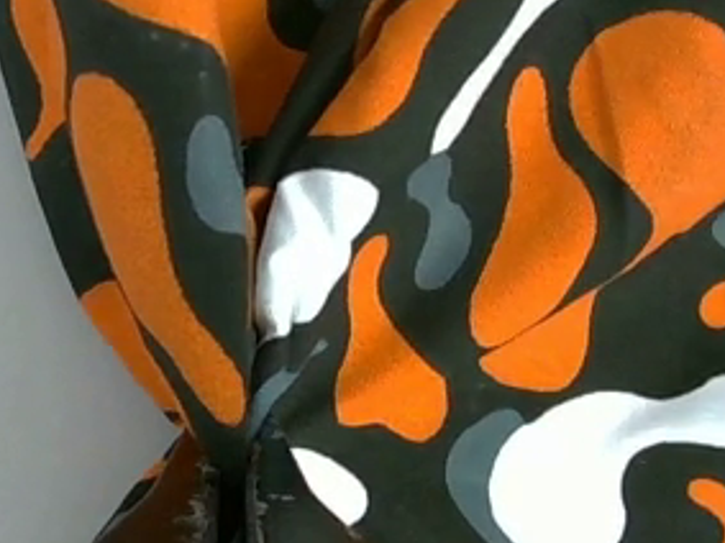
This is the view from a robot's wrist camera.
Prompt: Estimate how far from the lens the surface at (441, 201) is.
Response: The surface at (441, 201) sits about 0.154 metres away.

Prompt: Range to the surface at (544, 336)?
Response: Approximately 0.167 metres.

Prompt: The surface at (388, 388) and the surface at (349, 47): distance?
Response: That's roughly 0.050 metres.

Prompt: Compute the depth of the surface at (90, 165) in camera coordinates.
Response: Somewhere near 0.125 metres.

